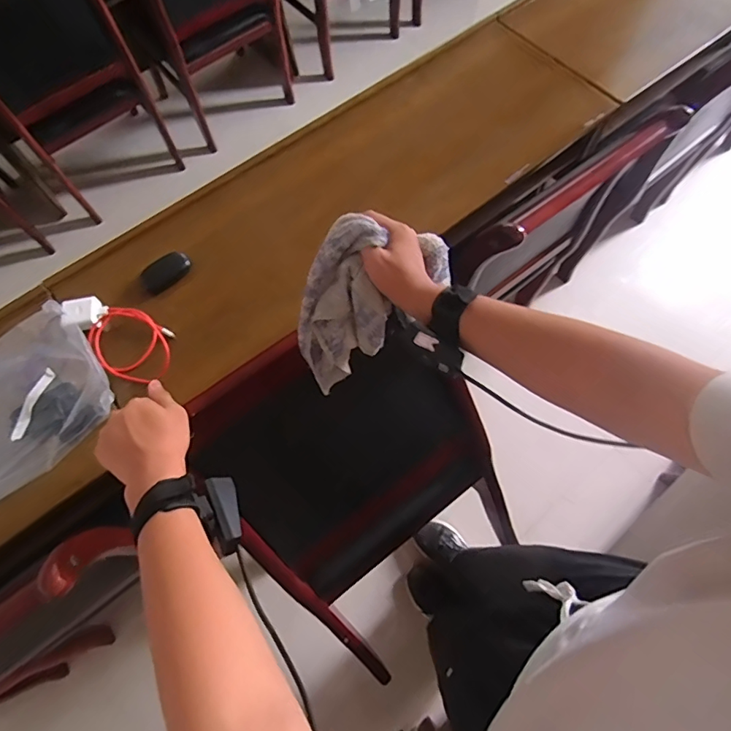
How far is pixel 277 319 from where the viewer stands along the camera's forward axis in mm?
935

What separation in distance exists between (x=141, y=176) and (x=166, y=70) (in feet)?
1.292

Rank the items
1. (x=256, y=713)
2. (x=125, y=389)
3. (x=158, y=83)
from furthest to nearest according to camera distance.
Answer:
(x=158, y=83)
(x=125, y=389)
(x=256, y=713)

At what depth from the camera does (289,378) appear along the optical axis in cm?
83.4

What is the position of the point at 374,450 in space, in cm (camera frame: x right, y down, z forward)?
(1.6, 15.4, 87.4)

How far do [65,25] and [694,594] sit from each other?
1964 mm

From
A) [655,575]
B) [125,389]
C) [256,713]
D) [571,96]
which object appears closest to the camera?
[256,713]

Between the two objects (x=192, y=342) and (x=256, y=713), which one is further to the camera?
(x=192, y=342)

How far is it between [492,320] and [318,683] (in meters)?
1.120

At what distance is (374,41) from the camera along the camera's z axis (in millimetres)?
2067

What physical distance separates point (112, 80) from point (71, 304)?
106.4 centimetres

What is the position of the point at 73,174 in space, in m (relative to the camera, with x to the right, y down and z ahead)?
(-1.067, -0.696, 1.662)

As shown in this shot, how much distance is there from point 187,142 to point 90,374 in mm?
1442

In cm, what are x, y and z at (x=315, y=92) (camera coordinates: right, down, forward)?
(-22.7, -121.9, 205.4)

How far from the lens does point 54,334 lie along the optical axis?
0.790m

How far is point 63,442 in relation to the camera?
733 mm

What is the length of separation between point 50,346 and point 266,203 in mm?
495

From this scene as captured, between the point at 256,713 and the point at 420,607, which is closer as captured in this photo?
the point at 256,713

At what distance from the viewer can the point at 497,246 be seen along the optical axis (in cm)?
74.7

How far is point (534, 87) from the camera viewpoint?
3.168 ft

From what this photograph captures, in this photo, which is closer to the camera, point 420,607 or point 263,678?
point 263,678

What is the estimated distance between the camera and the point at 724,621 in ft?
0.952

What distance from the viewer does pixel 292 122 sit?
2043mm
